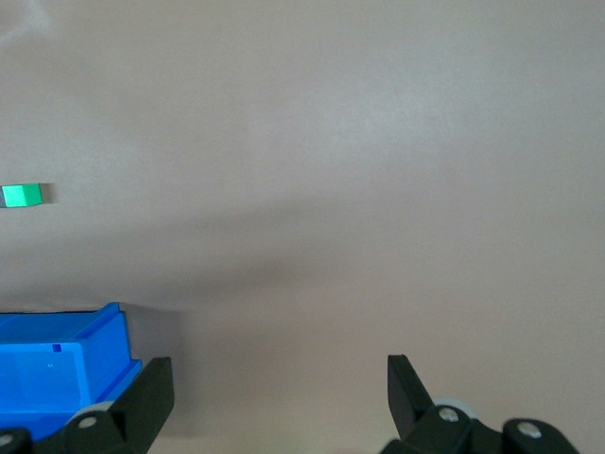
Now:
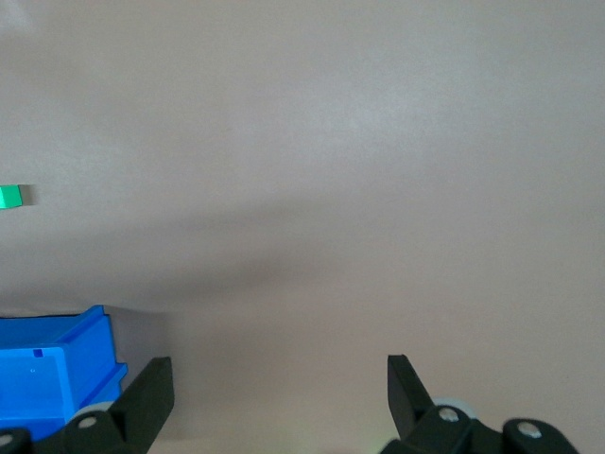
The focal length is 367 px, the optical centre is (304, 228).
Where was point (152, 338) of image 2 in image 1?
[166, 335]
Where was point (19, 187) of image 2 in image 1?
[39, 186]
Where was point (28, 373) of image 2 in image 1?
[46, 367]
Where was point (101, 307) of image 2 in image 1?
[117, 305]
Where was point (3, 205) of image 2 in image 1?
[24, 203]
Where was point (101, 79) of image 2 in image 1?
[120, 80]
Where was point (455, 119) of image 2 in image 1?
[471, 120]
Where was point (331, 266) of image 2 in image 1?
[344, 266]
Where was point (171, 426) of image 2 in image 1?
[184, 423]
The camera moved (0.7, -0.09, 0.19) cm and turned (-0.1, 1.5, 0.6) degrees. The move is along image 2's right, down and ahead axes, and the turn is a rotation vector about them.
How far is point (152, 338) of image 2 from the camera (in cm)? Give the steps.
Match in image 1: (166, 335)
Lens distortion: small
Corrected for the turn = (166, 335) rotated by (0.1, -1.5, -0.6) degrees = (156, 337)
Disparity in x = 156 − 152 = 4 px, too small to triangulate
Depth by eye ≈ 66.9 cm
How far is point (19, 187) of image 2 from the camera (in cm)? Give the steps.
Match in image 1: (39, 186)
Lens distortion: small
Corrected for the turn = (39, 186) rotated by (0.1, -1.5, -0.6) degrees = (24, 187)
Disparity in x = 24 − 19 = 5 px, too small to triangulate
Depth by eye ≈ 62.2 cm
